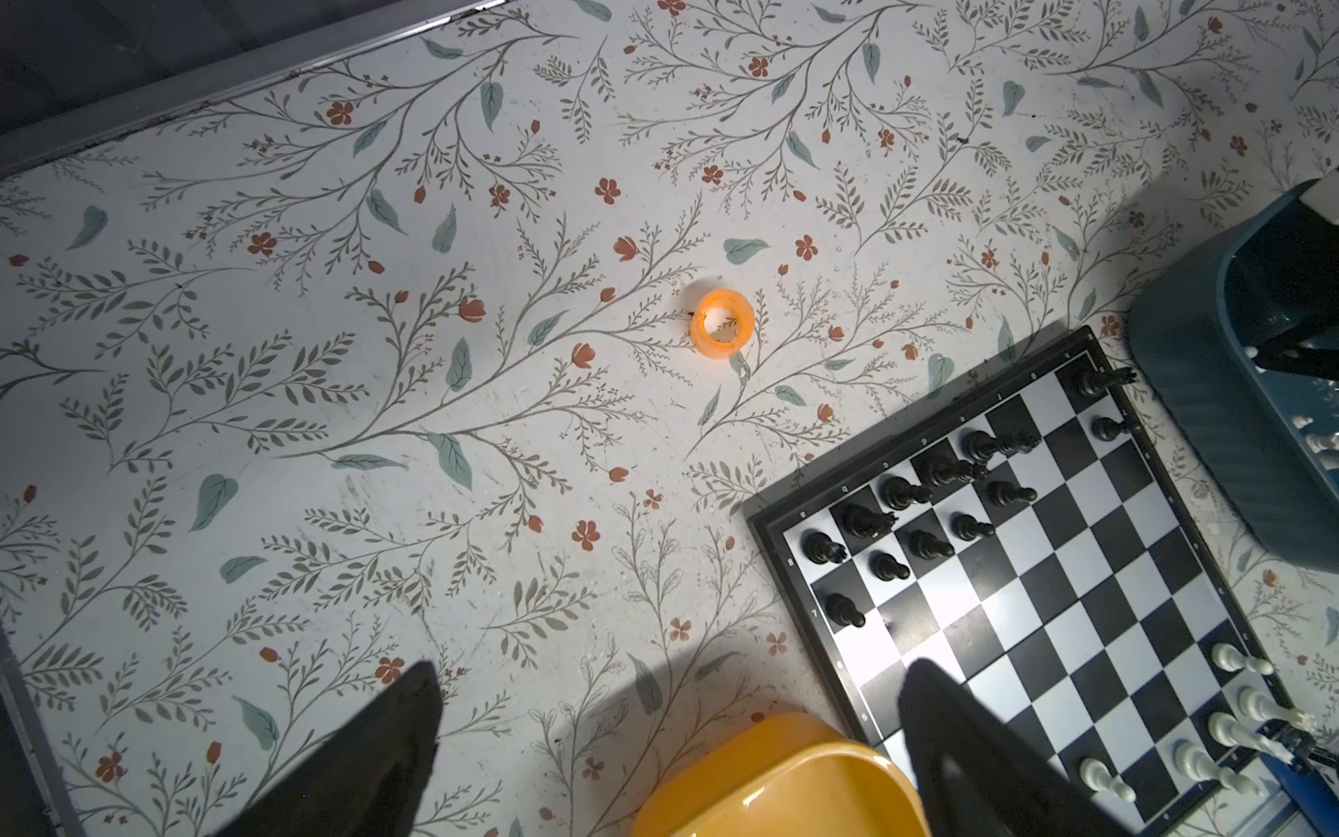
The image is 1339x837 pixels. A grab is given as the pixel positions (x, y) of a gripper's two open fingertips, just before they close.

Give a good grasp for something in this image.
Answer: [[857, 557], [913, 580]]

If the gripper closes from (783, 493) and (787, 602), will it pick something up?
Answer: No

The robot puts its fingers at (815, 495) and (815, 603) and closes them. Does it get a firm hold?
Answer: Yes

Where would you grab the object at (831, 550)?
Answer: [[804, 517], [838, 578]]

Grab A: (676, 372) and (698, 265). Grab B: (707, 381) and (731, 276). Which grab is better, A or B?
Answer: B

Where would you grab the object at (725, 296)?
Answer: [[684, 298], [755, 357]]

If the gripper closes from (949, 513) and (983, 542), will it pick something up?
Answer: Yes

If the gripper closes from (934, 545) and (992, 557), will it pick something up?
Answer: No

